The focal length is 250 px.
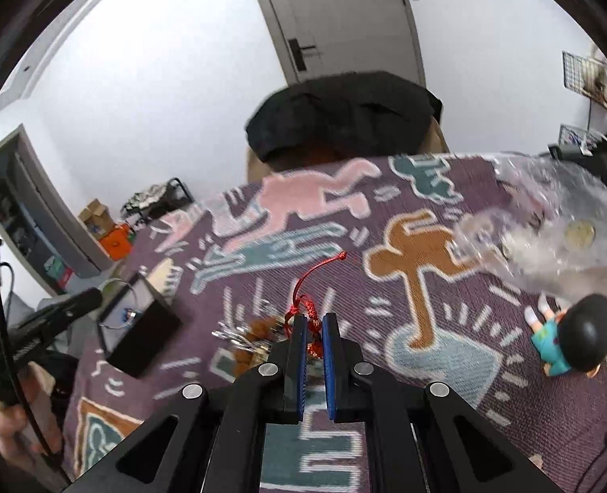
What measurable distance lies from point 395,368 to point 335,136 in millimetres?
533

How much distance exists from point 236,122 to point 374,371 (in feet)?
5.723

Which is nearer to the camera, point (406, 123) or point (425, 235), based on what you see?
point (425, 235)

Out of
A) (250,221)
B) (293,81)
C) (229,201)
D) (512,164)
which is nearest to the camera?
(512,164)

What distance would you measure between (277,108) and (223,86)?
1.107 m

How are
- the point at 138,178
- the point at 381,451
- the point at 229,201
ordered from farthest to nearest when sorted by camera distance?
the point at 138,178
the point at 229,201
the point at 381,451

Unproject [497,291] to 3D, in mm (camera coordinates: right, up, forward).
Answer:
(207, -45, 199)

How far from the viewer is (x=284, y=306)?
27.4 cm

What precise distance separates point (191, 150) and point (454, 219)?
5.959 feet

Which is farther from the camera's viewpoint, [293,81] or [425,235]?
[293,81]

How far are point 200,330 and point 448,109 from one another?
5.058ft

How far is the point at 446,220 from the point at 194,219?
0.458m

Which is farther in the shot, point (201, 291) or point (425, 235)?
point (201, 291)

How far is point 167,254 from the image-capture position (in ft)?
1.432

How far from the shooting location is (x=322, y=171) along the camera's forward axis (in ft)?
1.331

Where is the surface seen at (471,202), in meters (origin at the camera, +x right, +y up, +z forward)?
(0.249, 0.069, 0.302)

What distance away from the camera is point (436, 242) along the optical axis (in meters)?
0.271

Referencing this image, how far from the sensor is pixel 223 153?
1646 mm

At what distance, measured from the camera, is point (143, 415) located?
20.4cm

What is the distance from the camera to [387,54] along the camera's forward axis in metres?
1.132

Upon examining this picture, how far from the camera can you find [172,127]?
4.790 feet

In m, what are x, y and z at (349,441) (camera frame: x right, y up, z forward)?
(0.036, -0.159, 0.152)

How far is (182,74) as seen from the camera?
120.2 cm
